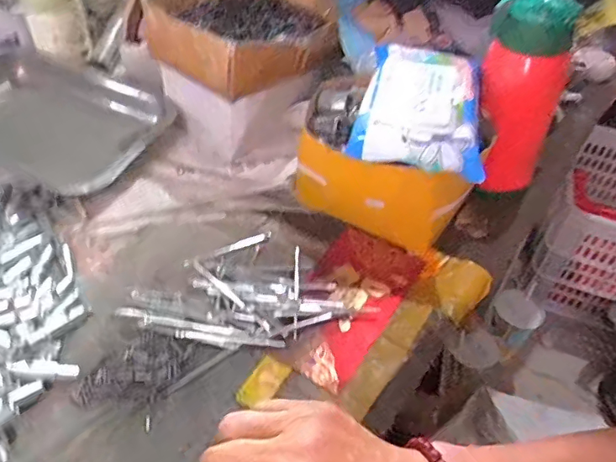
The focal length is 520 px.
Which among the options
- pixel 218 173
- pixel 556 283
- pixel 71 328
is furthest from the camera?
pixel 556 283

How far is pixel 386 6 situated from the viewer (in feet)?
2.071

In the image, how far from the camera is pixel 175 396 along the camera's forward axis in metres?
0.393

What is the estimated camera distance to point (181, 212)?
1.768 ft

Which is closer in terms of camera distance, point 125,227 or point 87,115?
point 125,227

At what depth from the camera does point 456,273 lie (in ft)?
1.601

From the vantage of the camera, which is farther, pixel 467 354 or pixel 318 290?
pixel 467 354

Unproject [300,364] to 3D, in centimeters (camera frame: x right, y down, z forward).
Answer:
(-0.6, 10.7, 41.6)

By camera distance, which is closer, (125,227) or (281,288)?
(281,288)

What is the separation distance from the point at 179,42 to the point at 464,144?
0.945 feet

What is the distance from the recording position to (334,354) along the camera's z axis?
0.421m

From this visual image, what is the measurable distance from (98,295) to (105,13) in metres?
0.469

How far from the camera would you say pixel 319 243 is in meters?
0.514

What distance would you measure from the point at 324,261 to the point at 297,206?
0.082 meters

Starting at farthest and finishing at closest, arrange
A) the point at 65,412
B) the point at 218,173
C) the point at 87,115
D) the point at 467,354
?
the point at 467,354 > the point at 87,115 > the point at 218,173 > the point at 65,412

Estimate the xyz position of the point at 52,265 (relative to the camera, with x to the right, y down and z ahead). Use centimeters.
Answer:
(-23.3, 3.1, 47.4)

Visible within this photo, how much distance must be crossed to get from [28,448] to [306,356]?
0.207 m

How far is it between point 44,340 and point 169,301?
10.0 centimetres

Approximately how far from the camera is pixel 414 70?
48.3 centimetres

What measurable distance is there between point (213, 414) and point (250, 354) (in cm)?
5.6

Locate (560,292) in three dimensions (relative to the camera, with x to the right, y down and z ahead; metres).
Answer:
(0.586, 0.144, 1.212)

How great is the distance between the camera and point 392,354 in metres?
0.424

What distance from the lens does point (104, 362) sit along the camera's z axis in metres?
0.411
